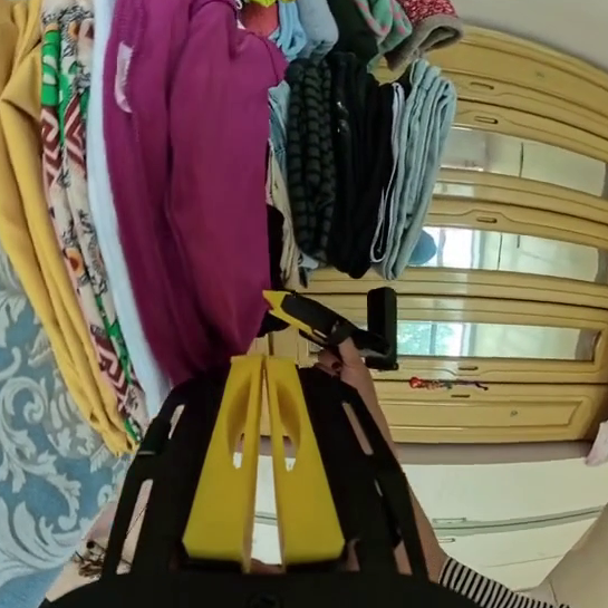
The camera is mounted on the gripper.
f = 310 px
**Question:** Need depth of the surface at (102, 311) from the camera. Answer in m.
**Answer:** 0.184 meters

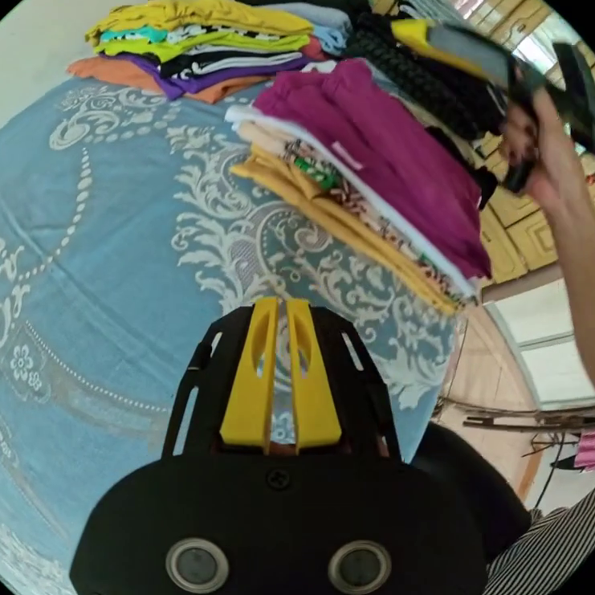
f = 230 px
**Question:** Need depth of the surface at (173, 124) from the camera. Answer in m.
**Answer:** 0.286 meters

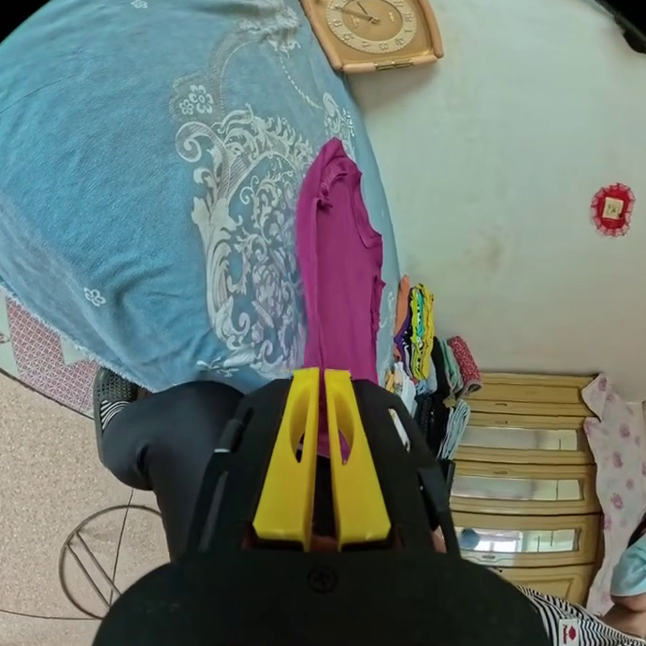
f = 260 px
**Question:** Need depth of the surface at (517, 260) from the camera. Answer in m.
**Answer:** 1.369 meters

